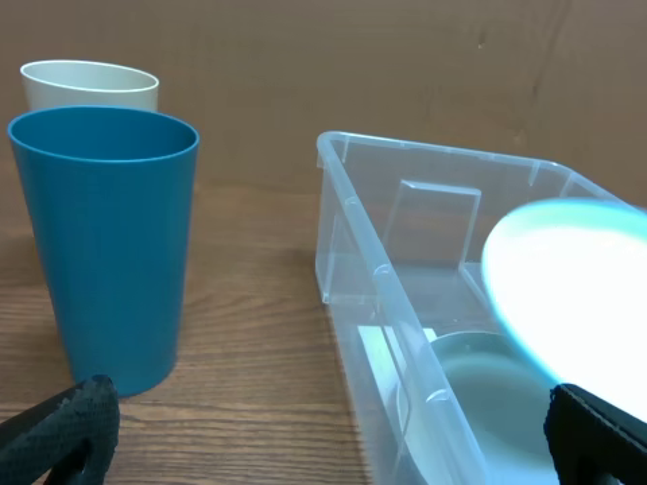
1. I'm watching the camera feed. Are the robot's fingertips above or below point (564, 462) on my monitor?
above
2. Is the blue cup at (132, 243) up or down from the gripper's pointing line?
down
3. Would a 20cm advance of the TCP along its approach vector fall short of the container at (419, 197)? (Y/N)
Y
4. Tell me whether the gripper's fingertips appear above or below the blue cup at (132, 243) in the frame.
below
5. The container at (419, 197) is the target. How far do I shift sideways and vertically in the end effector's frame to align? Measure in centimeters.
8.7cm right, 8.6cm down
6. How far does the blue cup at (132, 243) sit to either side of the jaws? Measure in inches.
4.1in left
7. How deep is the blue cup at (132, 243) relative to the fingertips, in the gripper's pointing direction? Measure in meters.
approximately 0.130m
